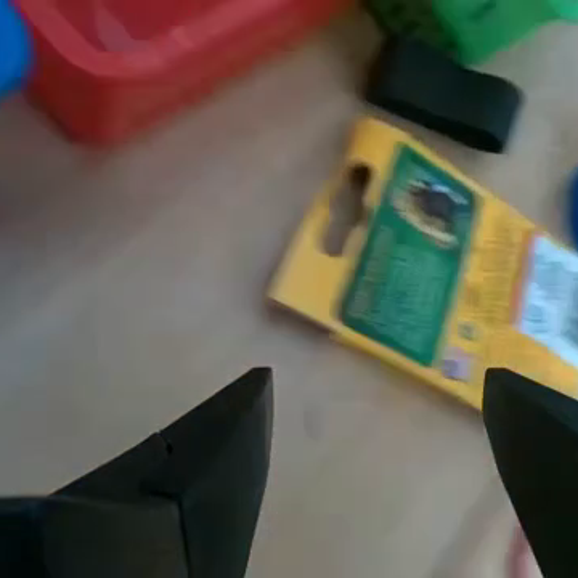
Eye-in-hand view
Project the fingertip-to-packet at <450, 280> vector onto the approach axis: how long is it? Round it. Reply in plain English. 5 cm along the approach axis.
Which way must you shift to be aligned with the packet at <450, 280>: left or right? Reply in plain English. Looks like right.
